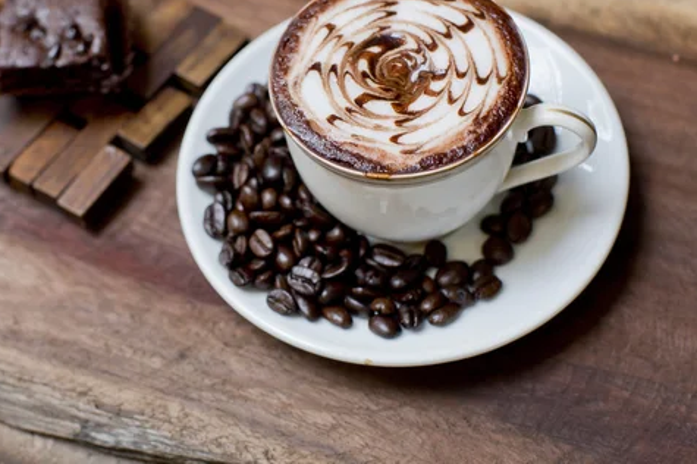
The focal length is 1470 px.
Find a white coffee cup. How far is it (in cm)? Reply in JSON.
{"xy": [440, 184], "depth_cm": 45.7}
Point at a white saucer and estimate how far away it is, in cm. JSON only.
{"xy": [521, 278], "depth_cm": 48.1}
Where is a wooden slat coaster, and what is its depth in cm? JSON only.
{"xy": [77, 125], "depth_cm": 56.0}
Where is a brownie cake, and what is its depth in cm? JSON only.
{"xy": [56, 41], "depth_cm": 53.9}
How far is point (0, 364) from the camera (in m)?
0.506
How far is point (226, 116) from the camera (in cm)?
52.9
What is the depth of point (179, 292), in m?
0.516
